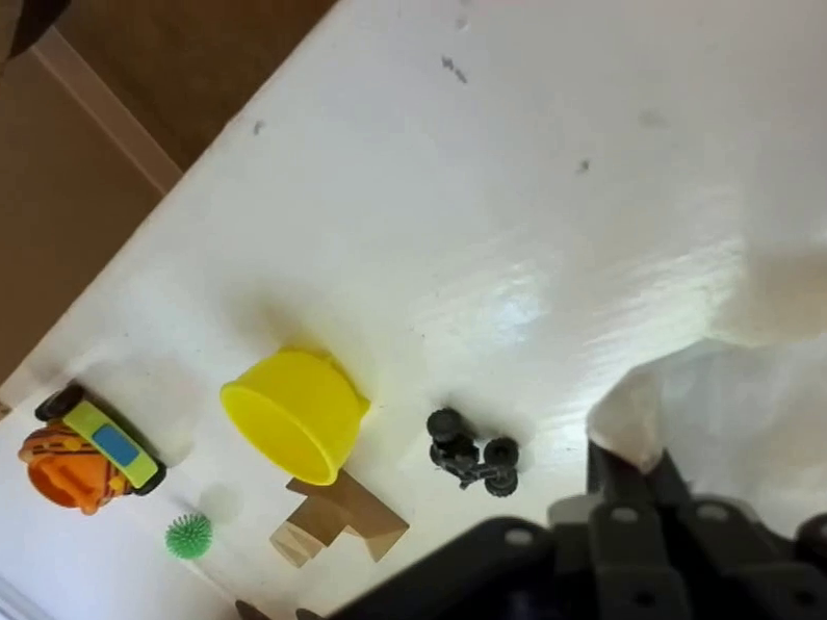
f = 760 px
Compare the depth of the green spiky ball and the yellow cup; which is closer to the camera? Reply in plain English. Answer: Between the green spiky ball and the yellow cup, the lens is nearest to the yellow cup.
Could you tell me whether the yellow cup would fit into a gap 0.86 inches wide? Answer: no
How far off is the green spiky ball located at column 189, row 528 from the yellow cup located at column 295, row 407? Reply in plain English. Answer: Between the yellow cup located at column 295, row 407 and the green spiky ball located at column 189, row 528, the distance is 16.4 inches.
